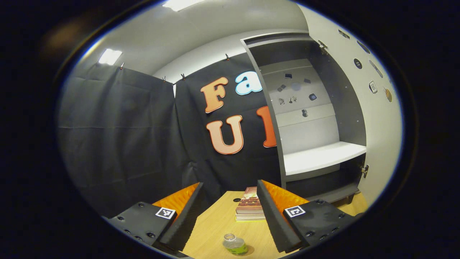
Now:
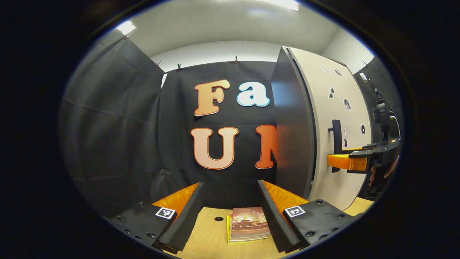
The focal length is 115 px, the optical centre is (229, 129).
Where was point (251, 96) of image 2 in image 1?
[247, 85]
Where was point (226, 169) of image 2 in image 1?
[239, 152]
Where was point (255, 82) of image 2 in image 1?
[248, 72]
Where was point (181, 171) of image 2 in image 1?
[206, 161]
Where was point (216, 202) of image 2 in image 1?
[239, 184]
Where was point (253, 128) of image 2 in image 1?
[254, 112]
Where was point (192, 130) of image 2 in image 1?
[206, 125]
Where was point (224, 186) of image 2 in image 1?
[241, 167]
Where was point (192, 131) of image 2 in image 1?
[207, 126]
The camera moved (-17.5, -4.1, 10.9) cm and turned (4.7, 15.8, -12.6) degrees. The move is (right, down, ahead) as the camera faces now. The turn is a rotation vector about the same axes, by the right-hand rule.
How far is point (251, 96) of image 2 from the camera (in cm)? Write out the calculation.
Same point in image 1: (247, 85)
Lens distortion: too large to triangulate
Depth ≈ 76.4 cm
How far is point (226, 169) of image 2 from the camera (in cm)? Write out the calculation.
Same point in image 1: (239, 152)
Lens distortion: too large to triangulate
Depth ≈ 67.9 cm
